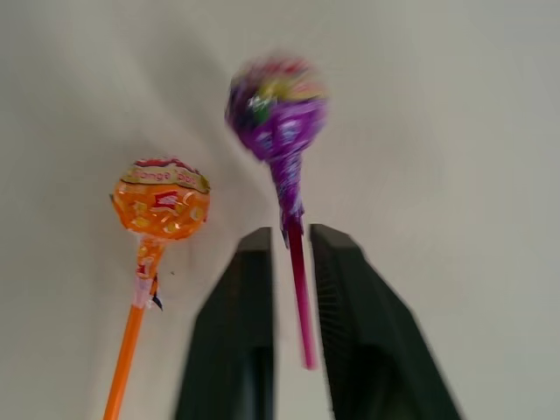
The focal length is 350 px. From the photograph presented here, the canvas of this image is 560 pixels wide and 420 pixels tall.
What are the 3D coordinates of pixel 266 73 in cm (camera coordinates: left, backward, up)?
(0.3, -9.6, 3.8)

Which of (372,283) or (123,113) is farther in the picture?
(123,113)

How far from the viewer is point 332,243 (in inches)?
3.25

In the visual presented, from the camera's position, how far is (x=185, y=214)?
0.116m

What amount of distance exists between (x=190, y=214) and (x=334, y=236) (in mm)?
52

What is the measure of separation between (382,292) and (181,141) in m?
0.091

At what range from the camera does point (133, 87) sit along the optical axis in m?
0.128

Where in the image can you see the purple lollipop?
[276, 110]

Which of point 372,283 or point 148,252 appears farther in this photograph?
point 148,252

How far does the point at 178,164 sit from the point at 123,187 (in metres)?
0.019

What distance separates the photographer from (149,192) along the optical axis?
113 mm

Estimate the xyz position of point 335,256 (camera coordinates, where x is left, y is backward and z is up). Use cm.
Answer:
(-1.3, -7.7, -1.1)

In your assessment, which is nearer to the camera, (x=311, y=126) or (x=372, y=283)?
(x=372, y=283)

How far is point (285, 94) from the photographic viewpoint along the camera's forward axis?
0.305 ft

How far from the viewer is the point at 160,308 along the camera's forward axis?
0.124 metres

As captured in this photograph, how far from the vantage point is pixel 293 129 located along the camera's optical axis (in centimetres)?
9.5

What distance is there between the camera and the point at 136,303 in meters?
0.119

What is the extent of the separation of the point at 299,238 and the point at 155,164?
5.5cm
